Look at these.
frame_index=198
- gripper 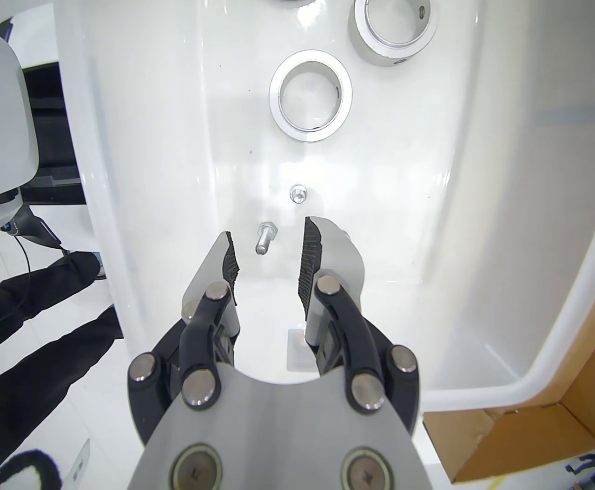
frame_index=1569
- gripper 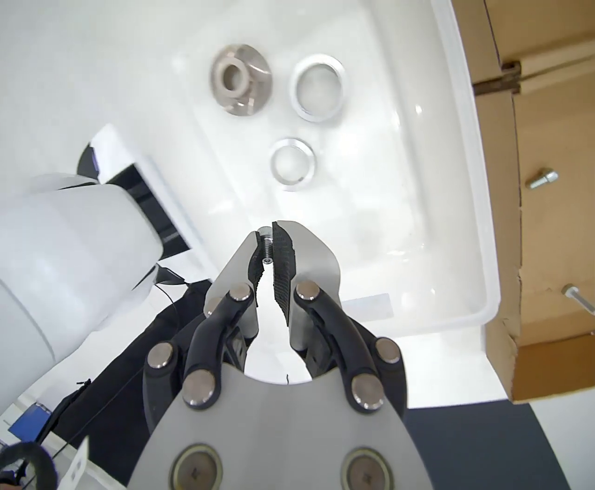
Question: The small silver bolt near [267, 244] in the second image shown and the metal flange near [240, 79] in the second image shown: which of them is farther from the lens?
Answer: Between the small silver bolt near [267, 244] in the second image shown and the metal flange near [240, 79] in the second image shown, the object deeper in the scene is the metal flange.

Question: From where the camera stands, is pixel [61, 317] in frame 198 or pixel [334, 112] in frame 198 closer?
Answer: Comparing pixel [61, 317] in frame 198 and pixel [334, 112] in frame 198, the smaller distance from the camera belongs to pixel [334, 112] in frame 198.

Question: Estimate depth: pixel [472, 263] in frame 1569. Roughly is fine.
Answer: The distance from the camera to pixel [472, 263] in frame 1569 is 9 inches.

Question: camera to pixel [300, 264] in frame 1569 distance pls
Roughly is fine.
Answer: The camera depth at pixel [300, 264] in frame 1569 is 4 inches.

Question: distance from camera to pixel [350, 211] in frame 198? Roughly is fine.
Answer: The picture puts pixel [350, 211] in frame 198 at a depth of 7 inches.

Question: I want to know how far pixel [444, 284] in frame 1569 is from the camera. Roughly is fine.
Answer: Along the camera's viewing axis, pixel [444, 284] in frame 1569 is 10 inches out.

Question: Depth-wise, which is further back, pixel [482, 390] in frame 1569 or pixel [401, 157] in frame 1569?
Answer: Comparing pixel [401, 157] in frame 1569 and pixel [482, 390] in frame 1569, the more distant object is pixel [482, 390] in frame 1569.

